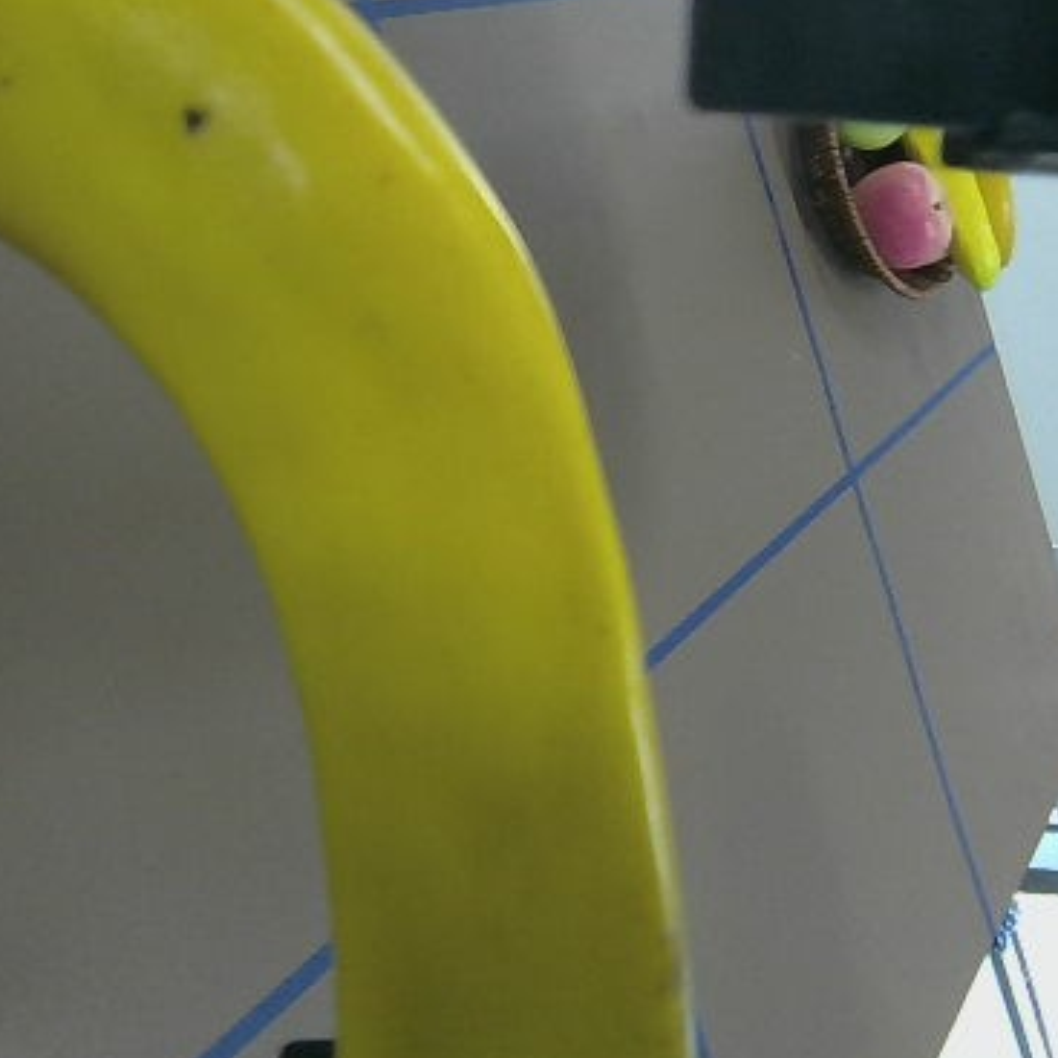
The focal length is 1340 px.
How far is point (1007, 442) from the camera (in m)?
1.31
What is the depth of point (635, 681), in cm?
12.5
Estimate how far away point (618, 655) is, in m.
0.12
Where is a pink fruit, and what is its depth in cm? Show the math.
Position in the image: (903, 211)
Edges: (883, 169), (930, 264)
Size in the image = √((930 - 883)² + (264 - 169)²) = 106 px
Physical size ≈ 8.5 cm
Distance from the camera = focal length × physical size / size in the image = 1340 × 8.5 / 106 = 107.5 cm
